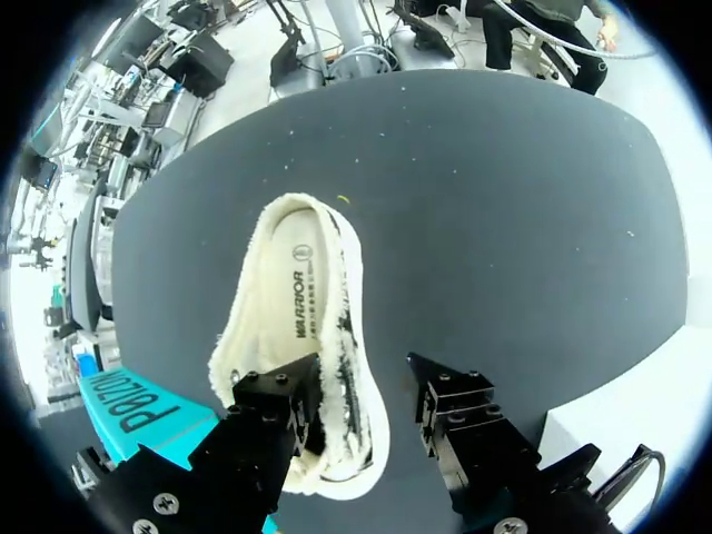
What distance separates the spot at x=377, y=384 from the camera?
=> Depth: 0.182 m.
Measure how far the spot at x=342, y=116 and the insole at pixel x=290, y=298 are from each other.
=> Approximately 0.180 m.
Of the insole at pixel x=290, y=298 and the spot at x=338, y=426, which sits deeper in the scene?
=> I'd go with the insole at pixel x=290, y=298.
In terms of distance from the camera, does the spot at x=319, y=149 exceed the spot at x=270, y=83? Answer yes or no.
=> no
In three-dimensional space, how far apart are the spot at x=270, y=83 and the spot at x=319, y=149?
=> Just about 0.885 m.
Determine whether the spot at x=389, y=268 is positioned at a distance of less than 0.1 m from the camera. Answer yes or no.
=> no
